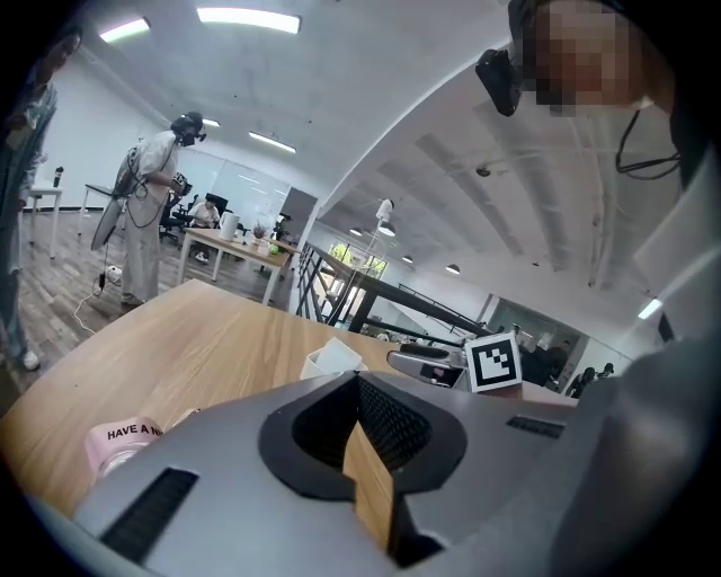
Q1. The point at (231,219) closer than the point at (311,370)?
A1. No.

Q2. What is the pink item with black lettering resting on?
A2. A wooden table

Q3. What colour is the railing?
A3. The railing is black.

Q4. What's the range from the camera to the point at (395,272), in meters?
A4. 6.70

Q5. Give me the direct distance from the point at (311,370) to the point at (299,267). Measure in meters.
A5. 4.60

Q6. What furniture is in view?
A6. Tables and office chairs

